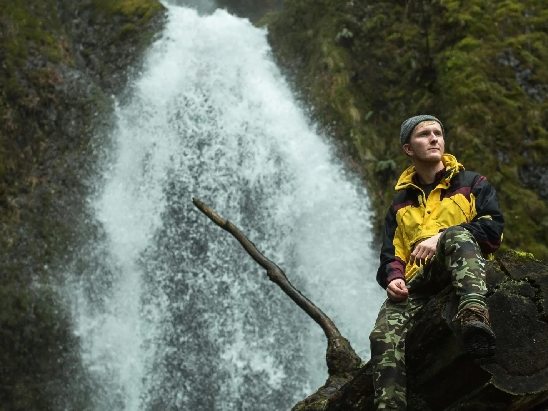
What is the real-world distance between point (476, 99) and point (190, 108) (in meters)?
5.11

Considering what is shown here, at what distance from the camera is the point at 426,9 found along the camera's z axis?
33.8ft

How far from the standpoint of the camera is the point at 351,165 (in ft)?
31.9

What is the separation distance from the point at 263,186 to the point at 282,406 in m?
3.58

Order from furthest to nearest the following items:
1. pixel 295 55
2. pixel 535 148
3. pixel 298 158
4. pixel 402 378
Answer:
pixel 295 55 > pixel 298 158 > pixel 535 148 > pixel 402 378

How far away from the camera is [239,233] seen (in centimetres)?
500

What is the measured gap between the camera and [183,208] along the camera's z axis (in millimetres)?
9721

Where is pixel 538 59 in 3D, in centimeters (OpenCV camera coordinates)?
(417, -229, 919)

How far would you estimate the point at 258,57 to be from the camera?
41.2 ft

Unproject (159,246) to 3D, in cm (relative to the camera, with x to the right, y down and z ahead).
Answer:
(-178, 64, 936)

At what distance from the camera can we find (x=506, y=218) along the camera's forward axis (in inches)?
304

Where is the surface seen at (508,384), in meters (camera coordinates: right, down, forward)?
(0.96, 0.73, 2.39)

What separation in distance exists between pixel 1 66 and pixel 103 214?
3.46 m

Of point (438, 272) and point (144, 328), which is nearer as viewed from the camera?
point (438, 272)

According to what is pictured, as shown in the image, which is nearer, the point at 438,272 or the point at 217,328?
the point at 438,272

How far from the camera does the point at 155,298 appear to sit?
8861mm

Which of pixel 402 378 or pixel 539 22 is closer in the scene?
pixel 402 378

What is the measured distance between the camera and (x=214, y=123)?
10802 mm

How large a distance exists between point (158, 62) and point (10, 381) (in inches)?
266

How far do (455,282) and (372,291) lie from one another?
5.85m

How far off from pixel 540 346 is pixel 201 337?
6.44 metres

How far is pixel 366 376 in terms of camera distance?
3108 millimetres

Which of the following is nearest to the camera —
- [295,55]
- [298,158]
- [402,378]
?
[402,378]
